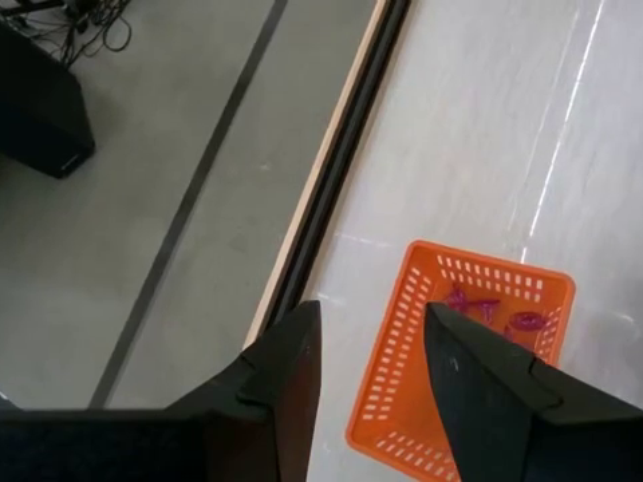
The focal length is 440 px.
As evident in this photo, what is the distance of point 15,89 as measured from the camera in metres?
1.888

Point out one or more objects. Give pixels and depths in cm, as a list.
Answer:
- orange basket (391, 362): 32.5 cm

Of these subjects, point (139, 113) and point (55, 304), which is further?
point (139, 113)

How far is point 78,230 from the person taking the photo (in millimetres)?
2017

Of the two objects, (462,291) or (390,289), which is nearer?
(462,291)

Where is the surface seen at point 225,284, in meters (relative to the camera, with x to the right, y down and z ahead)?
(-0.334, 0.153, 1.534)

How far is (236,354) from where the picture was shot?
1.424 meters

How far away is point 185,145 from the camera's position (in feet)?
6.164

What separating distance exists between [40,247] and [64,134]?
1.811ft

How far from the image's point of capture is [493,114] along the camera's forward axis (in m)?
0.387

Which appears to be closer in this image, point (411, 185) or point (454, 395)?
point (454, 395)

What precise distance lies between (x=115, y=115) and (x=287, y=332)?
7.941 ft

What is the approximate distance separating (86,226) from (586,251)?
210.9 cm

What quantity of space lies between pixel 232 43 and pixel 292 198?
92.5cm

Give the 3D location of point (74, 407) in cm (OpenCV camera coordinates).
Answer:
(-94.5, 63.9, 167.1)

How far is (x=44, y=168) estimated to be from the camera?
2102 millimetres

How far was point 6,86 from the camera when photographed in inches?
72.60

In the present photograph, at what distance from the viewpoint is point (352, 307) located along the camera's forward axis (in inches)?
15.26
